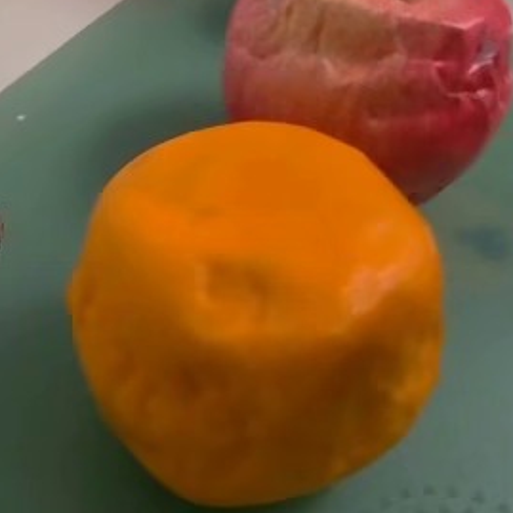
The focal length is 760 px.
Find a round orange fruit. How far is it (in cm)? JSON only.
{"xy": [256, 287], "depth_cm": 11.5}
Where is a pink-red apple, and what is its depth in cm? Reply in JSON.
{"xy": [374, 46], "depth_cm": 17.5}
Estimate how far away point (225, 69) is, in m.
0.206
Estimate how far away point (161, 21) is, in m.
0.297
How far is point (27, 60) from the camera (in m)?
0.262
